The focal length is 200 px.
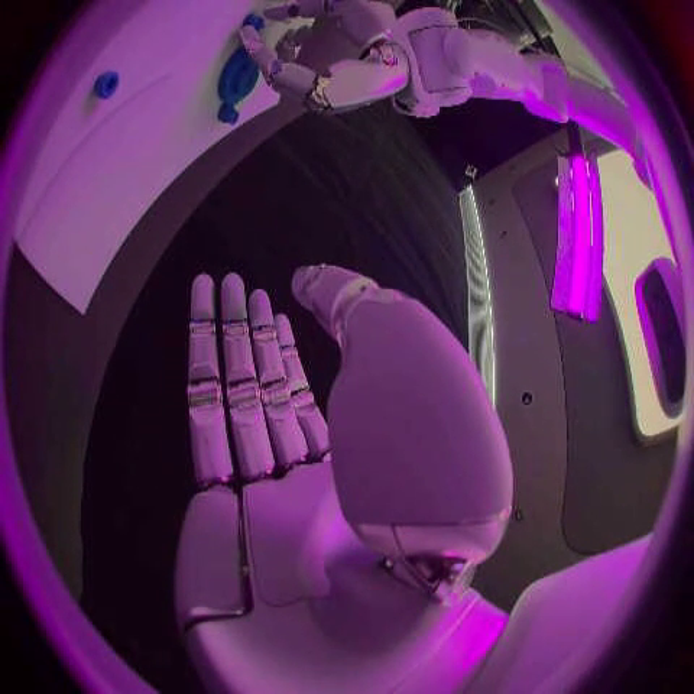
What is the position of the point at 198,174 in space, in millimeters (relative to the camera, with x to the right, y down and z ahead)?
(-203, -195, 187)

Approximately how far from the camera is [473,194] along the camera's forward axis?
77.67 inches

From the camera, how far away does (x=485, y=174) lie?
1.837 metres

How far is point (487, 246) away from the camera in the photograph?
168.5 centimetres

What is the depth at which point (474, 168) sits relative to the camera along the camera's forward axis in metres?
1.840

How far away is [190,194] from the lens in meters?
0.192

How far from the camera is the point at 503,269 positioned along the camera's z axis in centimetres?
147.8

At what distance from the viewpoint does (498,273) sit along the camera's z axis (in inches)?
60.09

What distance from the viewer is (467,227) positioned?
1.990m

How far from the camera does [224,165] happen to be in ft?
0.766
